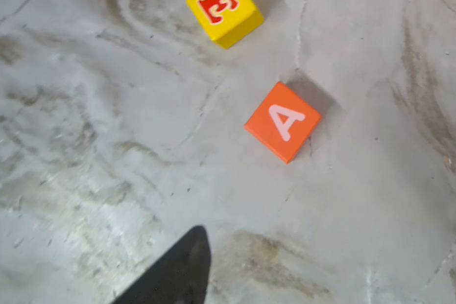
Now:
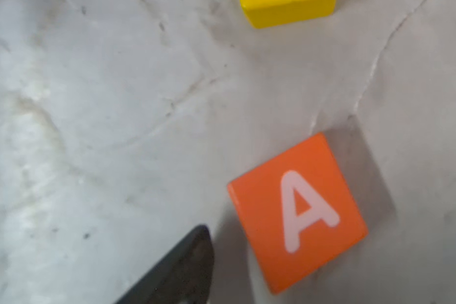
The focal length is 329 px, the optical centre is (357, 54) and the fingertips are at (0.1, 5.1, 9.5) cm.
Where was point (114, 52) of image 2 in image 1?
[158, 98]
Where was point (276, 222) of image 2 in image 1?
[274, 130]
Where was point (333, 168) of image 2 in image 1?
[293, 95]
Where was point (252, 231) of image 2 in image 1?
[265, 140]
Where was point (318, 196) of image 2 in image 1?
[289, 110]
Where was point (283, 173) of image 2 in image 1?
[268, 108]
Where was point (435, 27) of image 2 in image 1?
out of view
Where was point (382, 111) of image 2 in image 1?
[312, 58]
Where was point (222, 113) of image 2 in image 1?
[228, 100]
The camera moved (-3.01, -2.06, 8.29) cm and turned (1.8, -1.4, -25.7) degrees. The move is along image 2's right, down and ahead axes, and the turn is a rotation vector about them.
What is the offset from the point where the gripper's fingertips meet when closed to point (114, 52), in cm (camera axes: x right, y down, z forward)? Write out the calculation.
In image 1: (158, 98)
Lens distortion: small
Without the rotation = (158, 98) rotated by (-1.8, 1.4, 25.7) degrees = (167, 20)
Disparity in x = 167 − 114 = 53 px
Pixels from centre = 167 − 357 = -190 px
Depth = (focal length × move right − pixels from centre × move ahead) ÷ disparity = (329 × (-3.01) − (-190) × 8.29) ÷ 53 = (-990.29 − (-1575.1)) ÷ 53 = 584.81 ÷ 53 = 11.0 cm
Right of the camera = (x − centre x) × depth ÷ focal length = (114 − 357) × 11.0 ÷ 329 = -8.1 cm
Down from the camera = (y − centre y) × depth ÷ focal length = (52 − 54) × 11.0 ÷ 329 = -0.1 cm
Offset = (right, down, depth) − fingertips = (-8.1, -0.1, 11.0) − (0.1, 5.1, 9.5) = (-8.2, -5.2, 1.5) cm
Between the fingers? no
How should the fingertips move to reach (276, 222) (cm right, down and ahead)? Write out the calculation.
In image 1: (274, 130)
Lens distortion: small
Without the rotation = (274, 130) rotated by (-1.8, 1.4, 25.7) degrees = (255, 98)
Disparity in y = 98 − 222 = -124 px
Pixels from centre = 98 − 54 = 44 px
Depth = (focal length × move down − pixels from centre × move ahead) ÷ disparity = (329 × (-2.06) − 44 × 8.29) ÷ (-124) = (-677.74 − 364.76) ÷ (-124) = -1042.5 ÷ (-124) = 8.4 cm
Right of the camera ≈ -2.1 cm
Down from the camera ≈ 4.0 cm
Offset = (right, down, depth) − fingertips = (-2.1, 4.0, 8.4) − (0.1, 5.1, 9.5) = (-2.2, -1.1, -1.1) cm
Between the fingers? maybe
